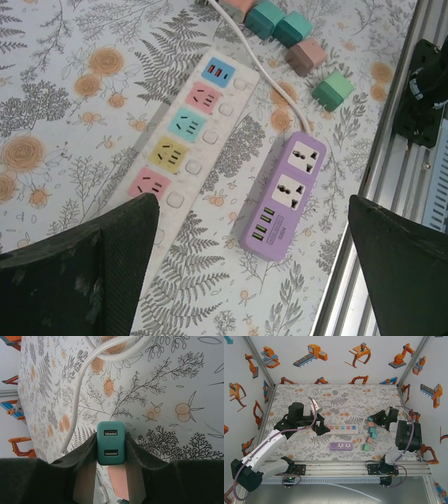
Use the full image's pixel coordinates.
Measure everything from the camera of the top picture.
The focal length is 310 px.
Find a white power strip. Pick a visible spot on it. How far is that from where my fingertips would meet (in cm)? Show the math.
Where the fingertips would meet: at (251, 200), depth ≈ 14.9 cm
White power strip: at (193, 122), depth ≈ 36.3 cm
Ahead = object depth - fingertip depth = 36.3 - 14.9 = 21.4 cm
Right of the fingertips ≈ -6.7 cm
Down from the fingertips ≈ -6.5 cm
Straight-line distance = √(ahead² + right² + down²) = √(21.4² + (-6.7)² + (-6.5)²) = 23.3 cm
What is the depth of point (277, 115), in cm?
42.8
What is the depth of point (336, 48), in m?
0.490
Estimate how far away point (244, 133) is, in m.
0.408
